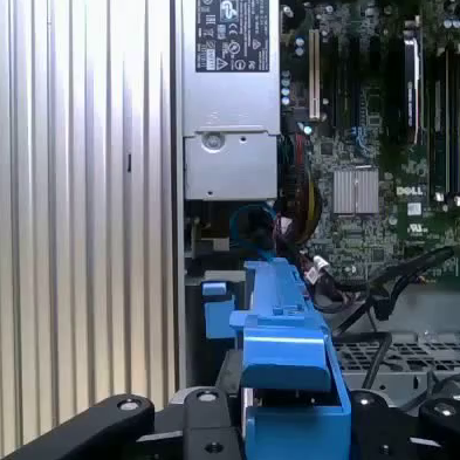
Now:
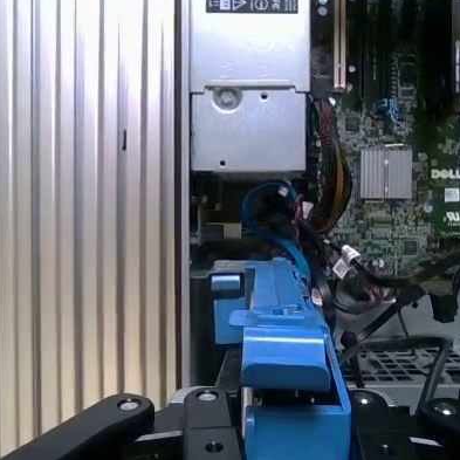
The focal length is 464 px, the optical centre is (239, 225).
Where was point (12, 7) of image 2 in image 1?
[30, 48]
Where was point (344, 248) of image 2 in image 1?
[315, 258]
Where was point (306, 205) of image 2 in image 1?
[285, 220]
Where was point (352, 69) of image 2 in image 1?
[326, 102]
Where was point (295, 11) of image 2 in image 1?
[267, 70]
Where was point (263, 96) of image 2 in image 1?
[243, 139]
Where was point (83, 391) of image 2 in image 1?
[95, 387]
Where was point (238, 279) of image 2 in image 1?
[224, 286]
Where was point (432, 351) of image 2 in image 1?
[398, 345]
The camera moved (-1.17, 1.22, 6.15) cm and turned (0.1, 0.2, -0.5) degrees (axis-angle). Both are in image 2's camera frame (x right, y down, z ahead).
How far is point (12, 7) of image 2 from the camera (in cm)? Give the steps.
Match in image 1: (30, 48)
Lens distortion: small
Corrected for the turn = (30, 48) rotated by (-0.1, -0.2, 0.5) degrees = (30, 47)
Disparity in y = 47 - 7 = 40 px
Pixels from centre = 47 - 225 = -178 px
Depth = (focal length * move down - pixels from centre * move ahead) / disparity = (464 * 1.22 - (-178) * 6.15) / 40 = (566.08 - (-1094.7)) / 40 = 1660.78 / 40 = 41.5 cm
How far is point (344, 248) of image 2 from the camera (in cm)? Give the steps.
Match in image 1: (315, 258)
Lens distortion: small
Corrected for the turn = (315, 258) rotated by (-0.1, -0.2, 0.5) degrees = (313, 259)
Disparity in x = 313 - 344 = -31 px
Pixels from centre = 313 - 239 = 74 px
Depth = (focal length * move right - pixels from centre * move ahead) / disparity = (464 * (-1.17) - 74 * 6.15) / (-31) = (-542.88 - 455.1) / (-31) = -997.98 / (-31) = 32.2 cm
